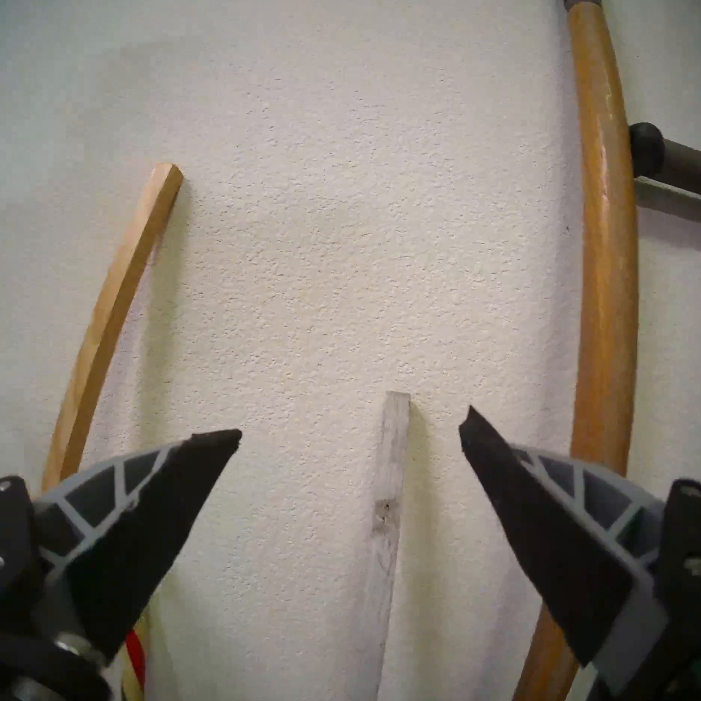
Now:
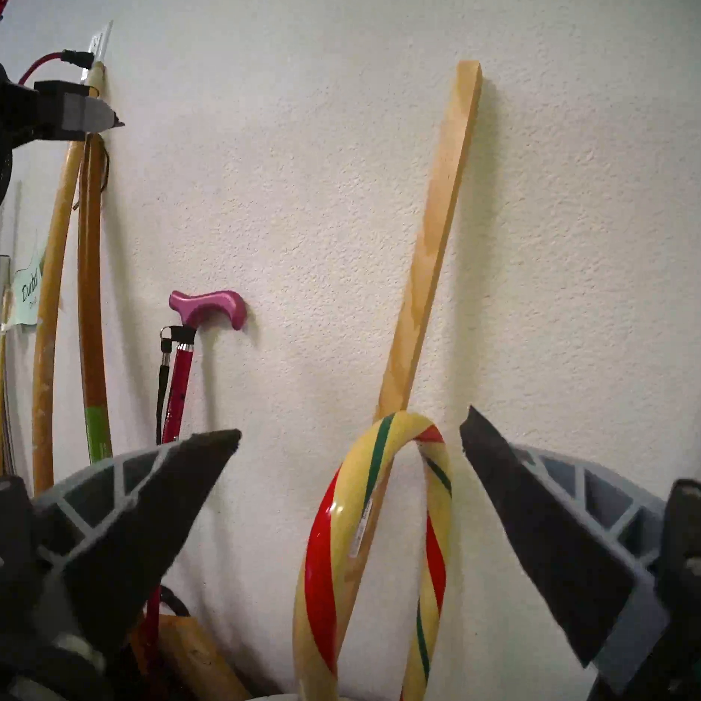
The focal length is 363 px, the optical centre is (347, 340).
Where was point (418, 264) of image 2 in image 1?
[83, 352]
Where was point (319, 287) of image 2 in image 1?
[37, 361]
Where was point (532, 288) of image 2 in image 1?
[204, 377]
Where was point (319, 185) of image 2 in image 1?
[46, 264]
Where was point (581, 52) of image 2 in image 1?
[270, 155]
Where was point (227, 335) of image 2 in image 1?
out of view
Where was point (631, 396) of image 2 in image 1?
[291, 482]
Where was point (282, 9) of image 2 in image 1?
[56, 94]
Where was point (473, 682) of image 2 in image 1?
out of view
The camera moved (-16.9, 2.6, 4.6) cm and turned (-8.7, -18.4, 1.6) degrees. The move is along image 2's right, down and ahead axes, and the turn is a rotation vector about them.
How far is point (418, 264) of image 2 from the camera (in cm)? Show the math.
Match in image 1: (83, 352)
Lens distortion: too large to triangulate
Estimated depth ≈ 27.4 cm
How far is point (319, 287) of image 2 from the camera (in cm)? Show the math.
Match in image 1: (37, 361)
Lens distortion: too large to triangulate
Estimated depth ≈ 36.9 cm
